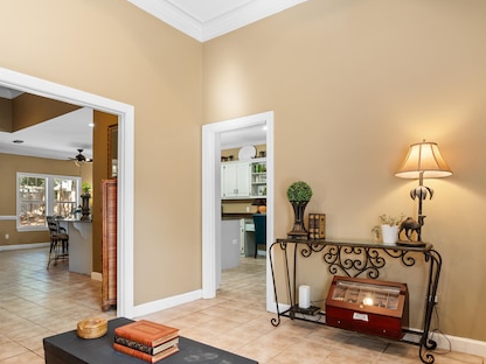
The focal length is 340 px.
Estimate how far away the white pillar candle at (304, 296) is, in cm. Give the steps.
Opposite edges: (304, 284), (304, 309)
True size ≈ 23.0 cm
Size in the image = 309 − 284 = 25 px
Depth = focal length × true size / size in the image = 340 × 23.0 / 25 = 312.8 cm
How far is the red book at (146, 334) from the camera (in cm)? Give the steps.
Opposite edges: (114, 330), (178, 334)
True size ≈ 28.6 cm
Size in the image = √((178 − 114)² + (334 − 330)²) = 64 px
Depth = focal length × true size / size in the image = 340 × 28.6 / 64 = 151.9 cm
